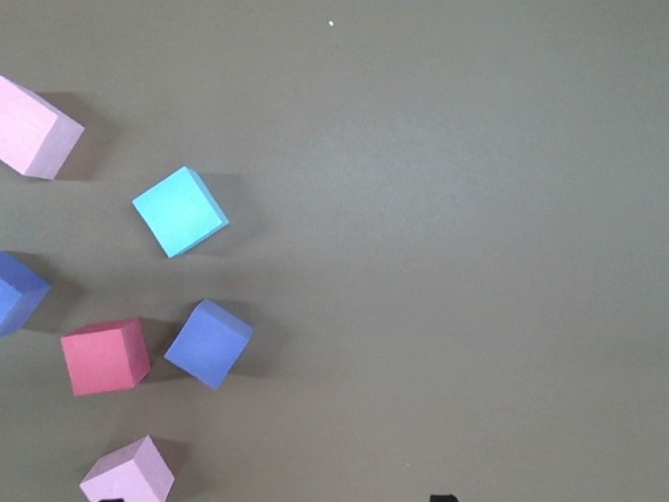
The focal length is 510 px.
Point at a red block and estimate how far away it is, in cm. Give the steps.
Pixel: (105, 353)
Edge pixels: (68, 364), (146, 349)
Apparent size = √((146 - 68)² + (364 - 349)²) = 79 px
Real size ≈ 7.5 cm
Depth = focal length · real size / apparent size = 510 · 7.5 / 79 = 48.4 cm
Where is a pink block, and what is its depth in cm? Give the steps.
Pixel: (16, 126)
Edge pixels: (4, 162), (43, 99)
Apparent size = √((43 - 4)² + (162 - 99)²) = 74 px
Real size ≈ 6.6 cm
Depth = focal length · real size / apparent size = 510 · 6.6 / 74 = 45.5 cm
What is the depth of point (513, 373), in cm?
56.3
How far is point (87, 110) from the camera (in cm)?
50.0
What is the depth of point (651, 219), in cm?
53.5
